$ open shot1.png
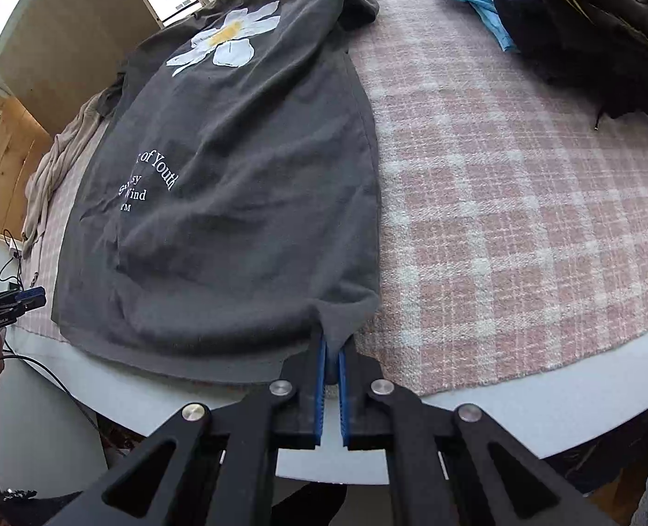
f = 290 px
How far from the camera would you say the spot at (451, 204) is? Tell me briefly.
That's 14 cm.
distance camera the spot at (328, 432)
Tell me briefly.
Around 13 cm.
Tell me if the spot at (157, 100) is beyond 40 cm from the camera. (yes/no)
no
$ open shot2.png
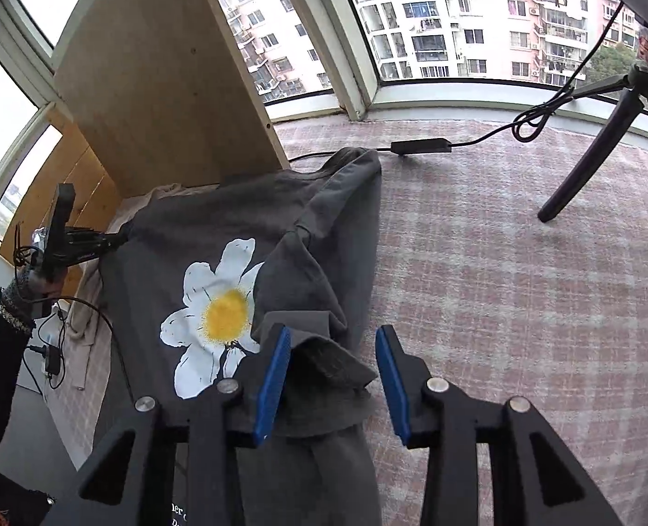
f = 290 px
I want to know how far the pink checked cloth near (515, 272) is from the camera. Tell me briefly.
Looks like 18 cm.
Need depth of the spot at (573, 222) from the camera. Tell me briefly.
Somewhere near 17 cm.
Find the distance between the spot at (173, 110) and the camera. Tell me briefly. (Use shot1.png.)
23 cm.
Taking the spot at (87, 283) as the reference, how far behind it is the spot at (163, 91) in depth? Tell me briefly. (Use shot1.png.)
Roughly 5 cm.
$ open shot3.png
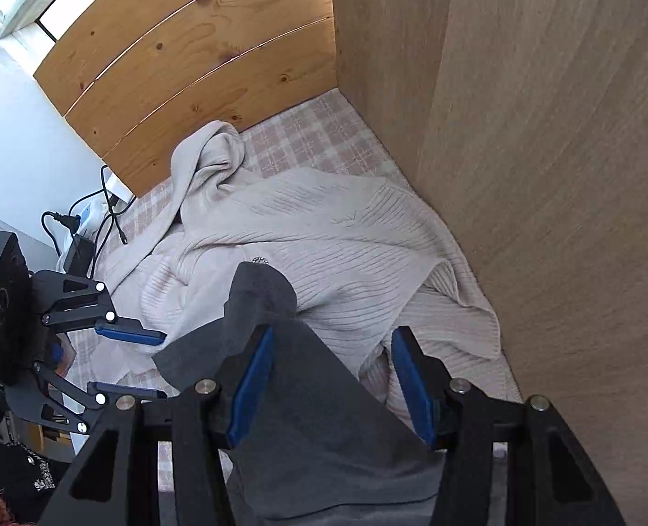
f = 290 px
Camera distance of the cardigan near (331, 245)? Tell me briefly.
Roughly 19 cm.
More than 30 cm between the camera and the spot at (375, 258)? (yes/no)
no
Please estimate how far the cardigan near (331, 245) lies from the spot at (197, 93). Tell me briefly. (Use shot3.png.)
Around 24 cm, point to point.
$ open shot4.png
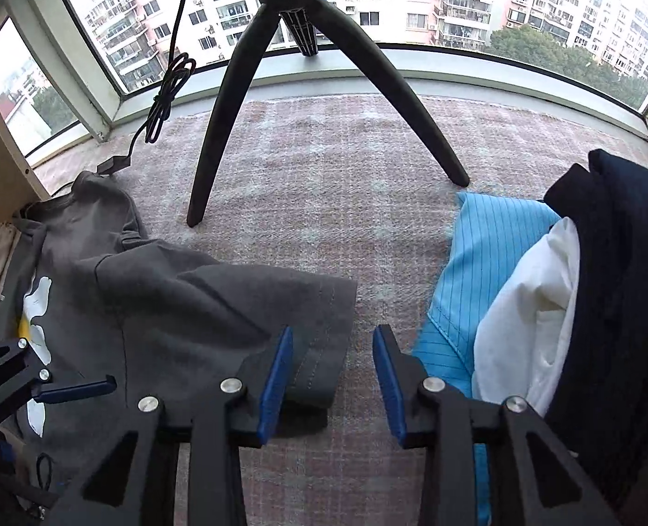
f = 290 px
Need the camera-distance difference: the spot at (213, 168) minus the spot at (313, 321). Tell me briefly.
Estimated 3 cm.
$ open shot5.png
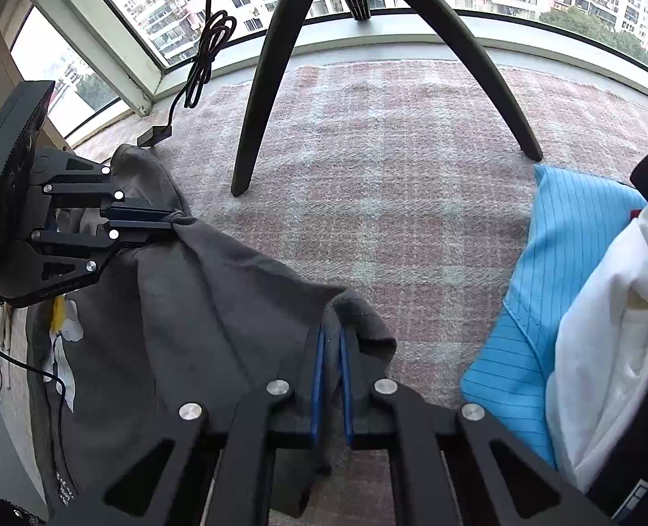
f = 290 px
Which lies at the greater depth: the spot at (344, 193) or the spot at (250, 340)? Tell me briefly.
The spot at (344, 193) is further.
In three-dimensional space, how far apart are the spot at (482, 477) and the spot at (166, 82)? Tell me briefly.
About 47 cm, straight-line.
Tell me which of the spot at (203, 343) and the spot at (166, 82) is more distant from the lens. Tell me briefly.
The farther one is the spot at (166, 82).
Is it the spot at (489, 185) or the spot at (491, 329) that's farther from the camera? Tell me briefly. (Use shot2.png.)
The spot at (489, 185) lies farther out.
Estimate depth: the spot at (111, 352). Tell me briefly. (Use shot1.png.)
Estimated at 18 cm.
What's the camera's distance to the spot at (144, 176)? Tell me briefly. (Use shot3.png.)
Around 31 cm.
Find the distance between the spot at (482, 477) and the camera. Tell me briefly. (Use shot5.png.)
I'd say 4 cm.
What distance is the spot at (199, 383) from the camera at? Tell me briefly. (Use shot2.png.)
The spot at (199, 383) sits about 24 cm away.
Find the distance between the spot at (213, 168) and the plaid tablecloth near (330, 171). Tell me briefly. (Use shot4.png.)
Estimated: 9 cm.
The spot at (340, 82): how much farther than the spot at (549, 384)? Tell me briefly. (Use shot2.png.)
By about 19 cm.
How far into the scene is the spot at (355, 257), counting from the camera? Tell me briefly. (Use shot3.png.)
It's roughly 18 cm from the lens.
